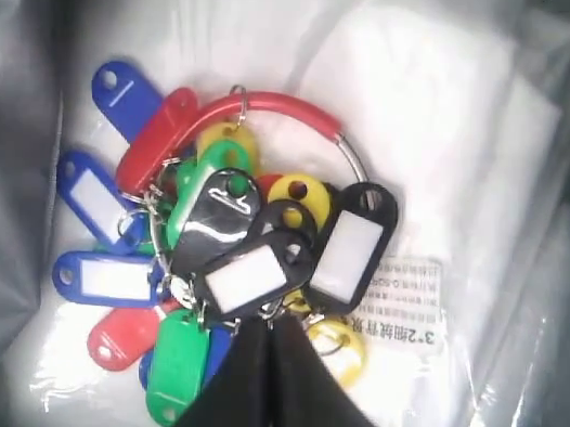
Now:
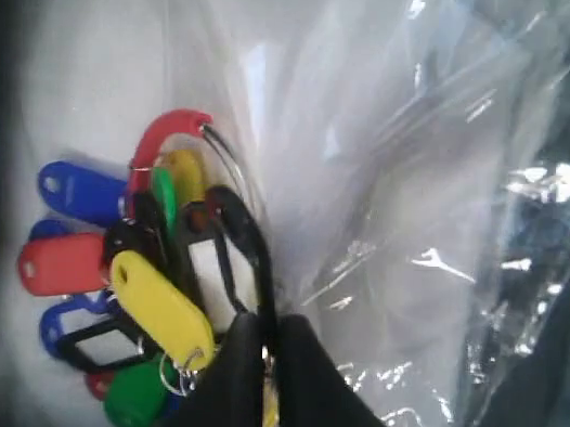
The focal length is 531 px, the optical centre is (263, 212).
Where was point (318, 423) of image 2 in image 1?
on the gripper
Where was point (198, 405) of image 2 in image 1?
on the gripper
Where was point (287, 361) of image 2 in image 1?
on the gripper
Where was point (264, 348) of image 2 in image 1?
on the gripper
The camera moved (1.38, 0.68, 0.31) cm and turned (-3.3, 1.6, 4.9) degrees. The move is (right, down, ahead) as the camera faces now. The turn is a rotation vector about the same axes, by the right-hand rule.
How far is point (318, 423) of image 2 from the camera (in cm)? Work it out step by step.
In image 1: it moves with the camera, so can't triangulate
Depth ≈ 7.5 cm
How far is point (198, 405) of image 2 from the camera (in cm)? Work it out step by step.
In image 1: it moves with the camera, so can't triangulate
Depth ≈ 8.0 cm
